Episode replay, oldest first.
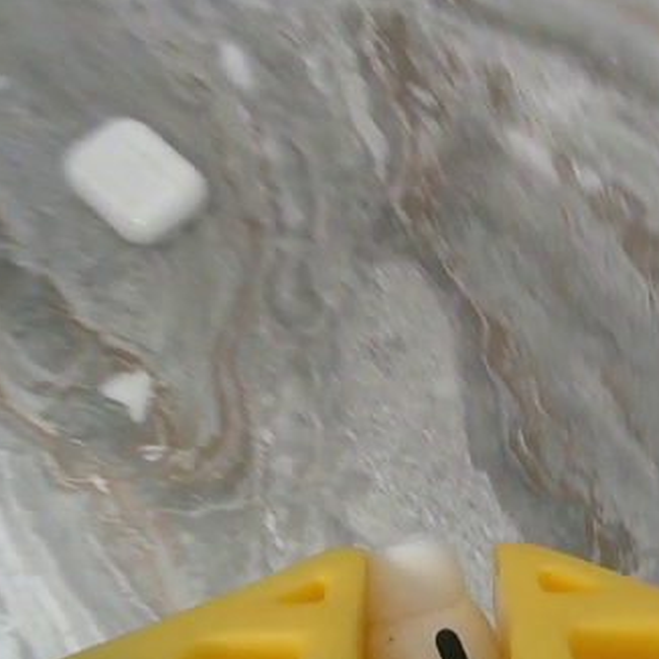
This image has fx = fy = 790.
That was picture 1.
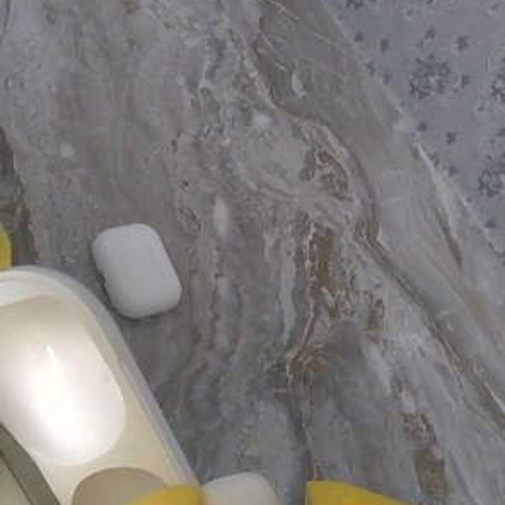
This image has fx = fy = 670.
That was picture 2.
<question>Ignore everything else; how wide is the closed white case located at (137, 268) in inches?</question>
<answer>1.7</answer>
